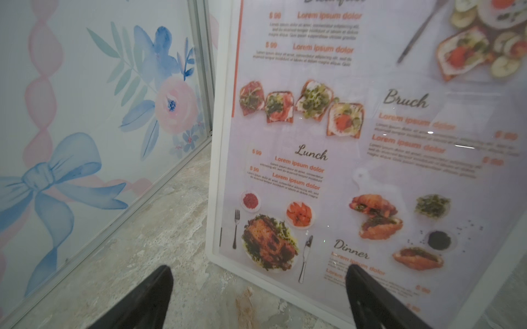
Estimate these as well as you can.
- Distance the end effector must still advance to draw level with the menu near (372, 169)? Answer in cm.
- Something like 5.2 cm.
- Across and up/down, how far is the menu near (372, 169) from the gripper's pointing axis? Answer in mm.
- Go 79 mm right and 29 mm up.
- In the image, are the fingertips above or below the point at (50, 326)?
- The fingertips appear above the point at (50, 326) in the image.
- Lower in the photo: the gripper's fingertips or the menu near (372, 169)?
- The gripper's fingertips are lower in the photo.
